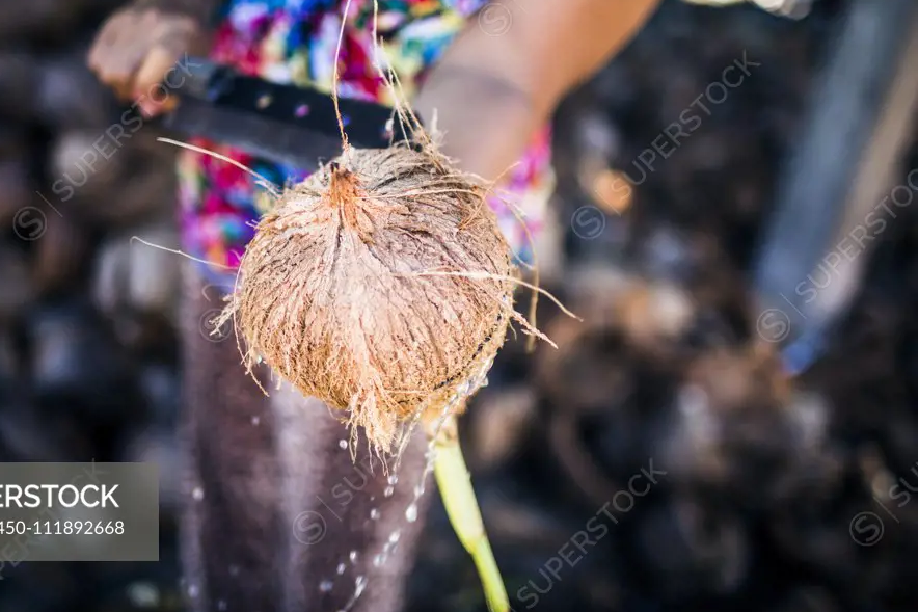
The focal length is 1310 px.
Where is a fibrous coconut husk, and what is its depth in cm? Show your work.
Pixel: (378, 287)
Opposite edges: (314, 396), (448, 163)
Span in the image = √((448 − 314)² + (396 − 163)²) = 269 px
Physical span ≈ 11.9 cm
Distance from the camera = focal length × physical span / span in the image = 1310 × 11.9 / 269 = 58.0 cm
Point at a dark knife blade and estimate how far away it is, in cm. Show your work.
Pixel: (273, 116)
Opposite edges: (171, 91), (399, 136)
Span in the image = √((399 − 171)² + (136 − 91)²) = 232 px
Physical span ≈ 12.0 cm
Distance from the camera = focal length × physical span / span in the image = 1310 × 12.0 / 232 = 67.8 cm
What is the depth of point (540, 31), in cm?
66.8
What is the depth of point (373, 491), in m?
0.78
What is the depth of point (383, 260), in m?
0.57
